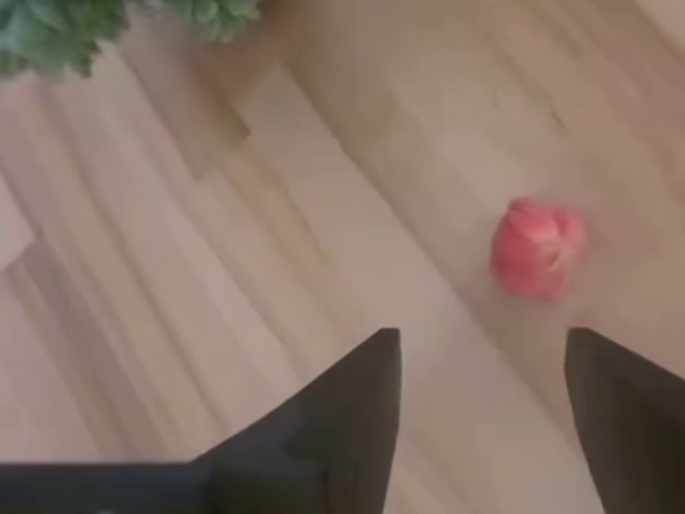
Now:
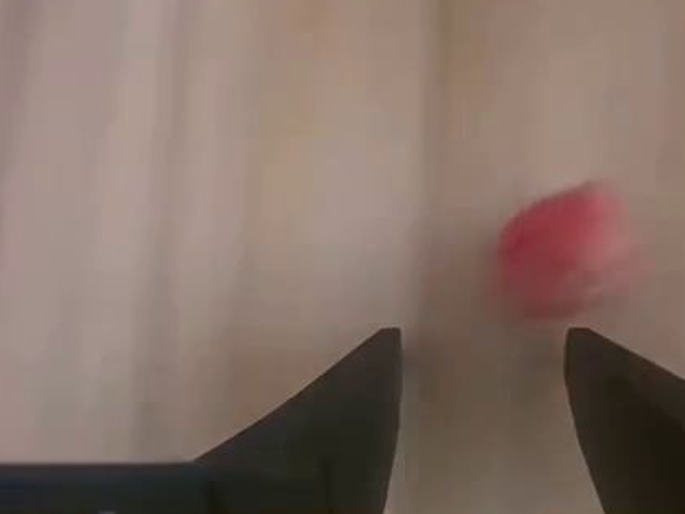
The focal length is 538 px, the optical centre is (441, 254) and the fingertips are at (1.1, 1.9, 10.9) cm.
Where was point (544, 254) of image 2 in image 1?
[527, 251]
